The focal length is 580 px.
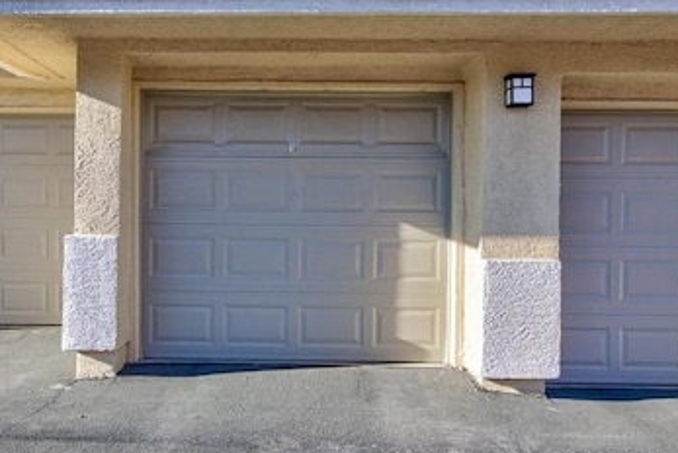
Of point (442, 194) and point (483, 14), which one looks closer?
point (483, 14)

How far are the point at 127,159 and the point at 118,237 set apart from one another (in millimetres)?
751

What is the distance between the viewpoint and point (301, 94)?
5.73 meters

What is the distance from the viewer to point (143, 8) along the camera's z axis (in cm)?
419

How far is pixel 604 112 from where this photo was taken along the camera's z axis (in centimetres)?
580

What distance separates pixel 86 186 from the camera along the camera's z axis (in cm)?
486

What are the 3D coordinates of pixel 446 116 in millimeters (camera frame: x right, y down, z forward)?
(1015, -1067, 5849)

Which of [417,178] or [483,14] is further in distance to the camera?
[417,178]

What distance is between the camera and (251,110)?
18.8 feet

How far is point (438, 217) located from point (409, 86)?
1.29 m

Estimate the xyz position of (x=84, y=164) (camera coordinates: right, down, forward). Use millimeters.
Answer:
(-2198, -532, 4853)

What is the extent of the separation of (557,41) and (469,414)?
314cm

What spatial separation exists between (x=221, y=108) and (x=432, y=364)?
327 centimetres

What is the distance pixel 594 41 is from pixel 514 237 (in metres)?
1.75

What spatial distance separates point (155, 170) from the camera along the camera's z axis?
559 cm

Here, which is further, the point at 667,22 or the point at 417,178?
the point at 417,178

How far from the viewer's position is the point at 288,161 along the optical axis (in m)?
5.74

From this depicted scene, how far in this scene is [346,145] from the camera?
580cm

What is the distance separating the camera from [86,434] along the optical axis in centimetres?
380

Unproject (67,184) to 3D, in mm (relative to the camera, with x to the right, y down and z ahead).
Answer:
(-3268, -505, 6724)

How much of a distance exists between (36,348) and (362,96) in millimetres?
4252
